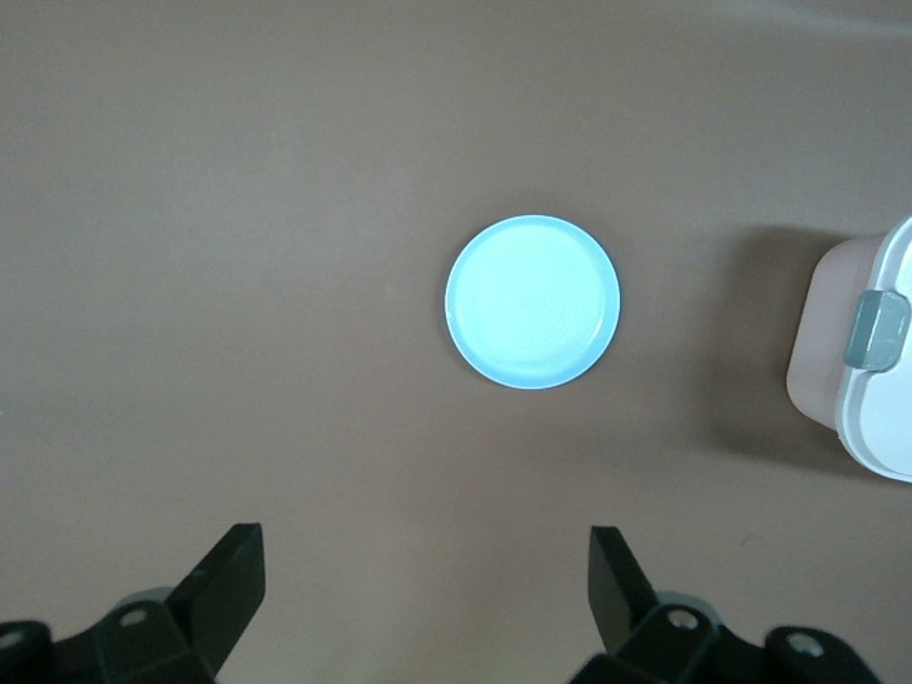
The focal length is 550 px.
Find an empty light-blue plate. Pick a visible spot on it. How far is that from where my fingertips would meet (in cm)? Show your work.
Where the fingertips would meet: at (425, 557), depth ≈ 16.4 cm
Empty light-blue plate: at (532, 301), depth ≈ 60.5 cm
Ahead = object depth − fingertip depth = 60.5 − 16.4 = 44.1 cm
Right of the fingertips ≈ 8.9 cm
Down from the fingertips ≈ -11.3 cm
Total distance = √(ahead² + right² + down²) = √(44.1² + 8.9² + (-11.3)²) = 46.4 cm
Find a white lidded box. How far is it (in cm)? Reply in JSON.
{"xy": [868, 355], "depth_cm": 44.7}
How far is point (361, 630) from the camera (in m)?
0.66
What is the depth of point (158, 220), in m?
0.61
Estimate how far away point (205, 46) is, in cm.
59.0
